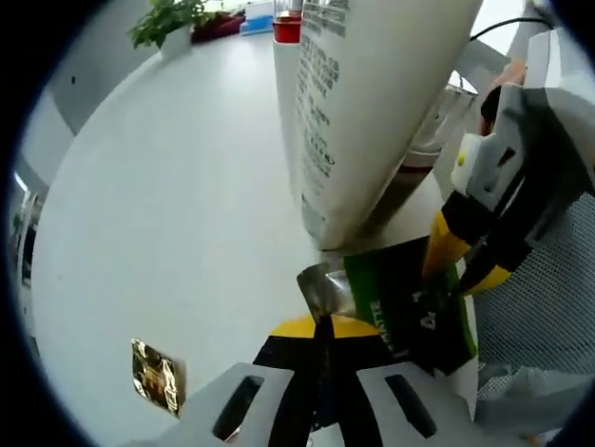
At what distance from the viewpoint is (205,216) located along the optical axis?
0.155 metres

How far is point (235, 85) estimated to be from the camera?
25.3cm

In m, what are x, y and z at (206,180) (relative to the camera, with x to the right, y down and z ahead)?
(-0.085, -0.040, 0.171)

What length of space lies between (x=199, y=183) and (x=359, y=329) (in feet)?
0.572

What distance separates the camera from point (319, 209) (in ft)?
0.227

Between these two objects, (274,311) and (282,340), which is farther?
(274,311)

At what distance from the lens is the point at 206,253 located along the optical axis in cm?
14.1

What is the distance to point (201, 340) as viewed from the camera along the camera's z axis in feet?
0.381

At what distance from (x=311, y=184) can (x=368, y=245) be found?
0.312ft

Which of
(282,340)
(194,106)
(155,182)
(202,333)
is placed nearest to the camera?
(282,340)

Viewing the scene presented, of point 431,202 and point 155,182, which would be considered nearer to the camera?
point 431,202

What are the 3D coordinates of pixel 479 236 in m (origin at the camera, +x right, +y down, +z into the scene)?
(0.097, 0.006, 0.075)

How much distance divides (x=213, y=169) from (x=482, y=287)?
9.37 inches

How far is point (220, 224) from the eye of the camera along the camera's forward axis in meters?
0.151

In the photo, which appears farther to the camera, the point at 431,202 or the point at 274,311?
the point at 431,202

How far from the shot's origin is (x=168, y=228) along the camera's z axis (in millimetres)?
153

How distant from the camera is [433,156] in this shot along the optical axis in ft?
0.209

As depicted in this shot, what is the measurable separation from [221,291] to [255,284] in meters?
0.026

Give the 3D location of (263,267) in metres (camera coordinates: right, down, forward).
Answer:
(-0.024, 0.031, 0.137)

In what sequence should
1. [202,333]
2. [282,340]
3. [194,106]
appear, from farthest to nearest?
[194,106]
[202,333]
[282,340]

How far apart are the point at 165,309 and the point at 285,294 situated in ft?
0.330

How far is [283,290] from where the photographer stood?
0.130 m

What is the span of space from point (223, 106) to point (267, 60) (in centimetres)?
18.0
